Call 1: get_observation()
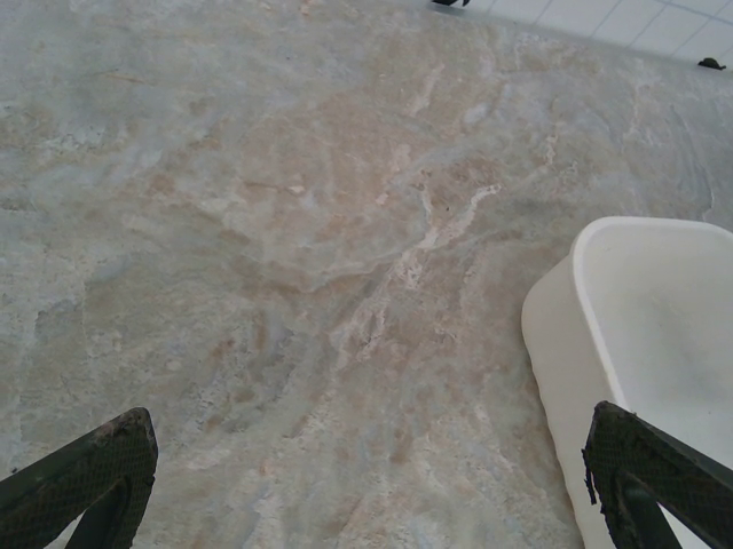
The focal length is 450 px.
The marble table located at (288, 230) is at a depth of 26 cm.
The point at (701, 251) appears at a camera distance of 28 cm.
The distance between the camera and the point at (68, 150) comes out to 24 cm.
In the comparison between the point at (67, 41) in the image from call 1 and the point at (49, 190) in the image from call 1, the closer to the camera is the point at (49, 190) in the image from call 1.
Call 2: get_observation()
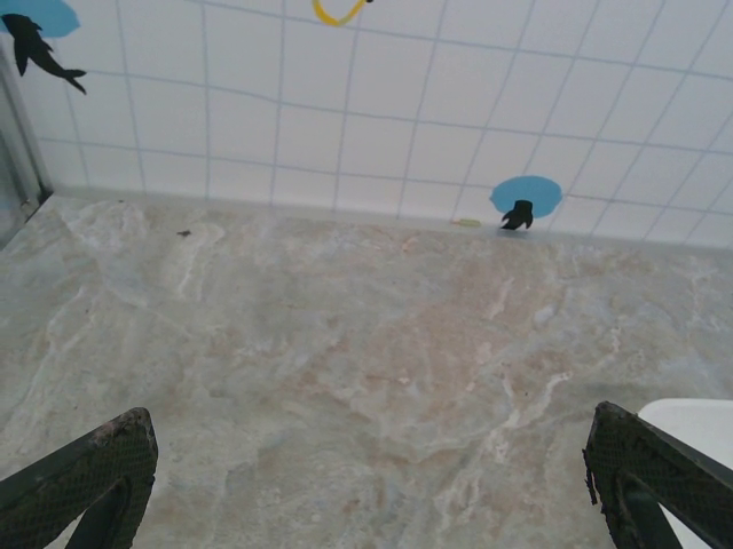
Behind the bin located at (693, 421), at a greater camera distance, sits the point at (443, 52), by 14 cm.
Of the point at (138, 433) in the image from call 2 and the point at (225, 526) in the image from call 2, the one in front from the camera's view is the point at (138, 433) in the image from call 2.
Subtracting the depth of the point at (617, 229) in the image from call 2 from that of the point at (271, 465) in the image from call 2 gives -31 cm.
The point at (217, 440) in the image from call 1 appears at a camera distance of 20 cm.
